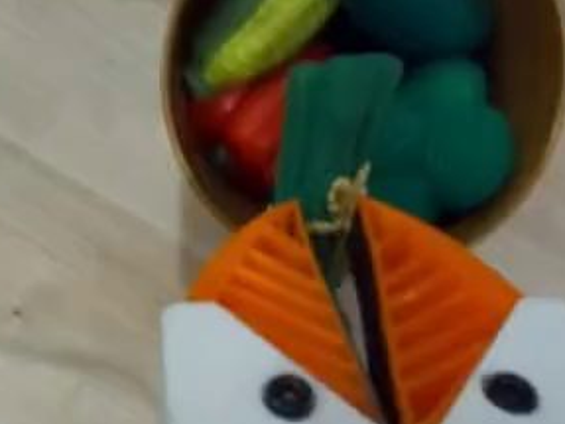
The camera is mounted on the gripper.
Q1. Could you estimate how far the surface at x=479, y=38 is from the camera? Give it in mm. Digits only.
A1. 282

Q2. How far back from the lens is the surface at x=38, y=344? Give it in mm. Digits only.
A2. 319

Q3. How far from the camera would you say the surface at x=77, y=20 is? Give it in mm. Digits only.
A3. 304

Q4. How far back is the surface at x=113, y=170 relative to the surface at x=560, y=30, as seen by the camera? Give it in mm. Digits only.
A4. 57

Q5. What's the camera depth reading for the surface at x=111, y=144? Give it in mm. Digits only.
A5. 313

